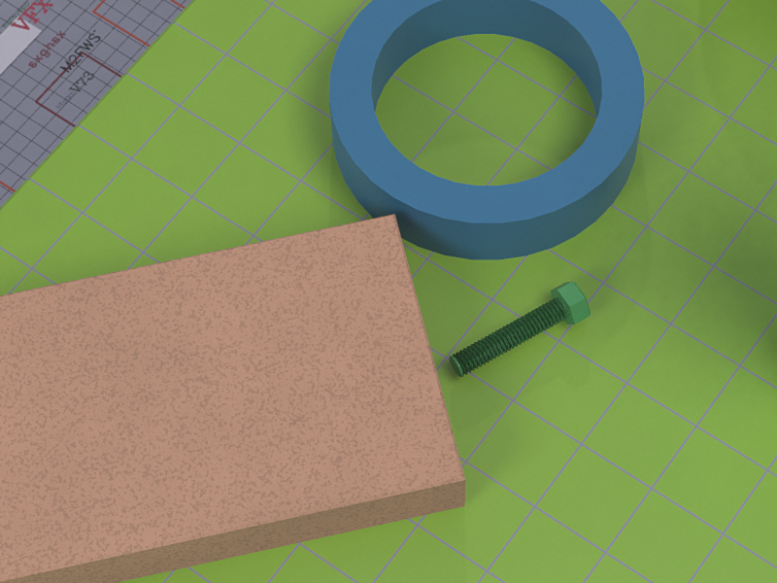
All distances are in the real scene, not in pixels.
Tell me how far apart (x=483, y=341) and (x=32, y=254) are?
0.153 m

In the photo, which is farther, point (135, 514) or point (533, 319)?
point (533, 319)

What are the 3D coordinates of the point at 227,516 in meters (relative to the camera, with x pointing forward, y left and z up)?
(0.652, 0.048, -0.067)

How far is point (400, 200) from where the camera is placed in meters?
0.701

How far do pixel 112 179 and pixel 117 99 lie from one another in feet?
0.105

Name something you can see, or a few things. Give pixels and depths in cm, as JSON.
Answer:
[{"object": "bolt", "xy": [524, 327], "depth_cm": 69.5}]

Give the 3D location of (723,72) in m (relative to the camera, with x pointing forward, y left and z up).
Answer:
(0.750, -0.115, 0.075)

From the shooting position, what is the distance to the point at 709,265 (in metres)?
0.714

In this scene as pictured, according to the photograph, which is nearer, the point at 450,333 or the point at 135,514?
the point at 135,514

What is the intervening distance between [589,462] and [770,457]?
57mm

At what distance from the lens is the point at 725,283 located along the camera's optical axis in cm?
71.1

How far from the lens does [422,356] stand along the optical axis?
2.219ft

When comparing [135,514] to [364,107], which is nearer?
[135,514]

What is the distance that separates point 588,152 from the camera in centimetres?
70.8

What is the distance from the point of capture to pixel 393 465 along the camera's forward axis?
65.9cm

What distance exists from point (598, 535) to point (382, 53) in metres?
0.179

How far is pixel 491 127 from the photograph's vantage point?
2.432ft

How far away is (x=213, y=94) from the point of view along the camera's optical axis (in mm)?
750
